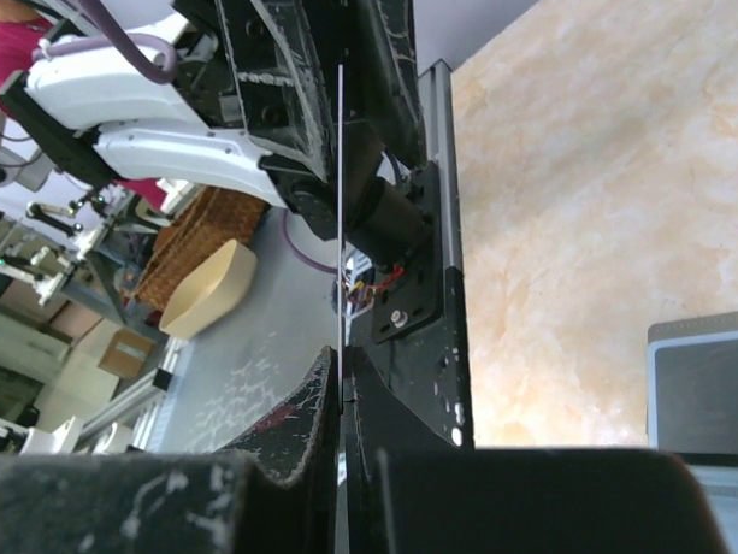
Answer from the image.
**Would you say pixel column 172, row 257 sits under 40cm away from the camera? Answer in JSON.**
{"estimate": false}

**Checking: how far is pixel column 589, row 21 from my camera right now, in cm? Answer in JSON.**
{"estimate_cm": 47}

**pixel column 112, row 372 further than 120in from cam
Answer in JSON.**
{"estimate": true}

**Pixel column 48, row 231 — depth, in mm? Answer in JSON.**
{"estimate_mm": 2753}

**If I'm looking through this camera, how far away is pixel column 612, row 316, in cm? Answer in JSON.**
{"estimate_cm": 29}

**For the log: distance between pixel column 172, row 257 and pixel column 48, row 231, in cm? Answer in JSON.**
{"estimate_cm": 242}

